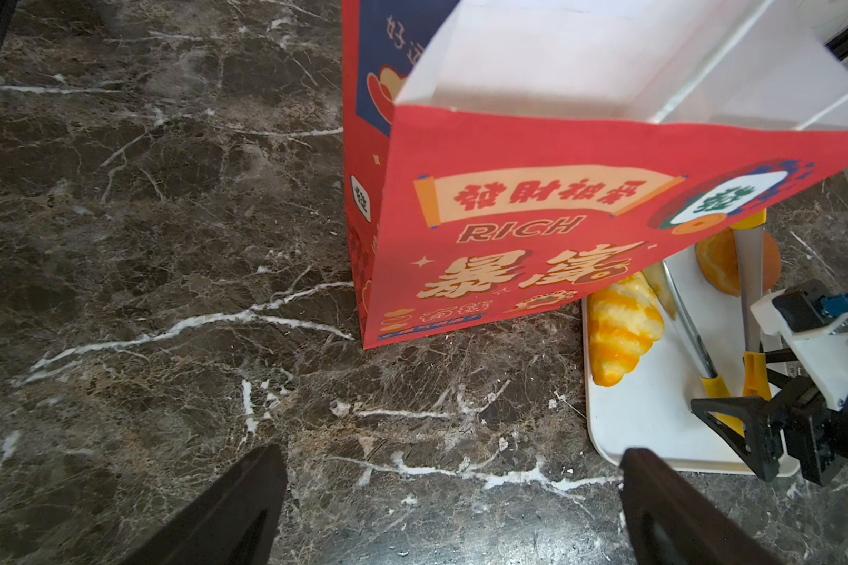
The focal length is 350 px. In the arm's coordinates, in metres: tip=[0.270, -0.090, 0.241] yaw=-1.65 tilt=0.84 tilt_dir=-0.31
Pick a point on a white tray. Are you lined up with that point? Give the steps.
White tray: at (636, 413)
Going straight down, the gripper lands at: (387, 418)
Gap right in the image ≈ 0.257 m
Gap up in the image ≈ -0.001 m
Image right, in the arm's axes = (cos(yaw), sin(yaw)) = (cos(-1.65), sin(-1.65)) = (-0.079, -0.997)
Image up, in the arm's axes = (-sin(yaw), cos(yaw)) = (0.997, -0.079)
Move = gap right × image right + gap up × image up = 0.257 × (-0.079, -0.997) + (-0.001) × (0.997, -0.079) = (-0.021, -0.256) m
Target = tip + move = (0.270, -0.090) + (-0.021, -0.256) = (0.249, -0.346) m
Distance to move = √((-0.021)² + (-0.256)²) = 0.257 m
Lined up (within 0.02 m)? 0.257 ≥ 0.02, so no
